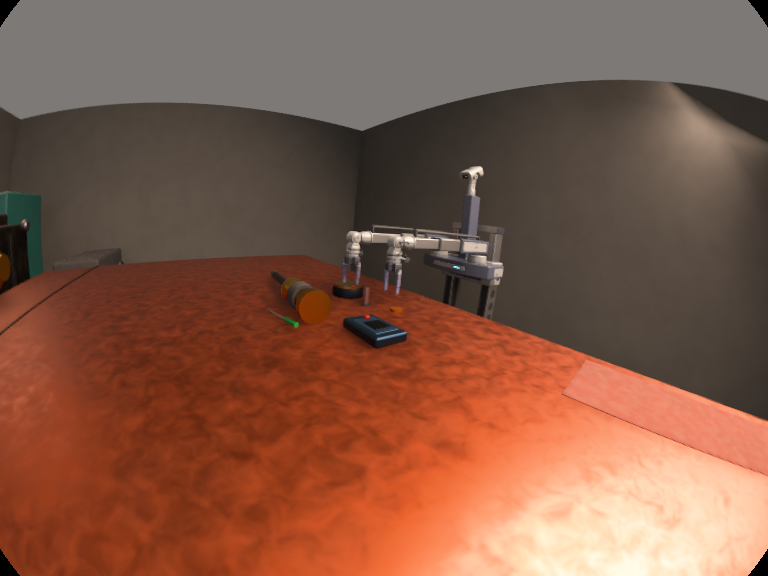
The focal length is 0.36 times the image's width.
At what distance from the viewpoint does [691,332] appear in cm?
126.3

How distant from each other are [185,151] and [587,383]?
4720 millimetres

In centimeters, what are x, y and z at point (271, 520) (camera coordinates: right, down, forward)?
(-16.2, 33.5, 28.2)

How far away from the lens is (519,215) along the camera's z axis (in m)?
2.577

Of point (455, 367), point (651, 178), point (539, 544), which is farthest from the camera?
point (651, 178)

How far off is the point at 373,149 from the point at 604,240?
12.500 feet

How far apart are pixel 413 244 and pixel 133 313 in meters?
1.391

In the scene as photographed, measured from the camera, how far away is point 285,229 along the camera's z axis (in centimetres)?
425.8

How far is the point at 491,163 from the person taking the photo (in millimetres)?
2748

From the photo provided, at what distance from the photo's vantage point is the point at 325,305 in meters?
1.072

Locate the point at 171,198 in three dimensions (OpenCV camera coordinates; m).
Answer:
(-3.003, -1.265, 3.018)

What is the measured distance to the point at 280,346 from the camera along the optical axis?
0.847 m

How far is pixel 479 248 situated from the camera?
1745mm

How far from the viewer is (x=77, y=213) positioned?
208.1 centimetres

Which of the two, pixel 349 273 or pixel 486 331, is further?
pixel 349 273

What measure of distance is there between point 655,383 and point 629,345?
1.602 m

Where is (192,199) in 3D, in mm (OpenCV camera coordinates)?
(-2747, -1269, 3224)

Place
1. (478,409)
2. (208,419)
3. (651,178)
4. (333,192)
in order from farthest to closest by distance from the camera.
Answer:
(333,192), (651,178), (478,409), (208,419)

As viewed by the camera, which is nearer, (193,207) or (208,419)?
(208,419)

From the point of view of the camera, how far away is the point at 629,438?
0.425m

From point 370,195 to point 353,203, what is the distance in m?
0.484

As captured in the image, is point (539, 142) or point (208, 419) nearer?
point (208, 419)

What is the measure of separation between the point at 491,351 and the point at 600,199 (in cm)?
206.9
